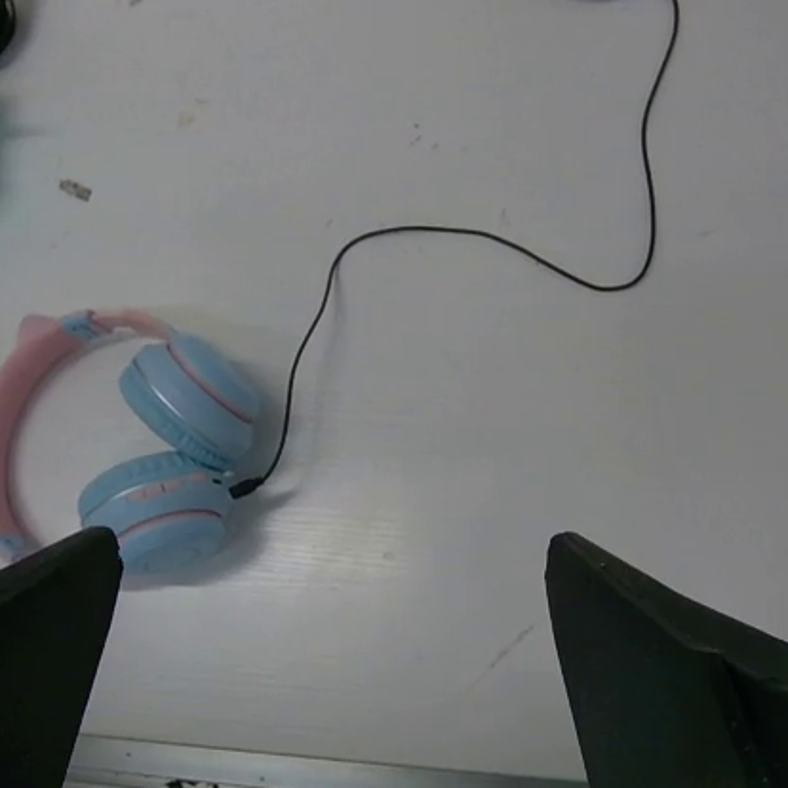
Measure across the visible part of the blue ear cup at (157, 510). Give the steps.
Actual size ≈ 6.9 cm
Edges: (132, 460), (185, 566)
Size in pixels = √((185 - 132)² + (566 - 460)²) = 119 px
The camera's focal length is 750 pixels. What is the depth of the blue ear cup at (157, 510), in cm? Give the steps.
Distance from the camera = focal length · actual size / size in pixels = 750 · 6.9 / 119 = 43.5 cm
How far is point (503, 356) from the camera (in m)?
0.46
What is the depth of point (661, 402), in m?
0.43
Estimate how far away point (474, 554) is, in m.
0.44
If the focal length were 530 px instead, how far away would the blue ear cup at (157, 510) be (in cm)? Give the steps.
Distance from the camera = focal length · actual size / size in pixels = 530 · 6.9 / 119 = 30.7 cm
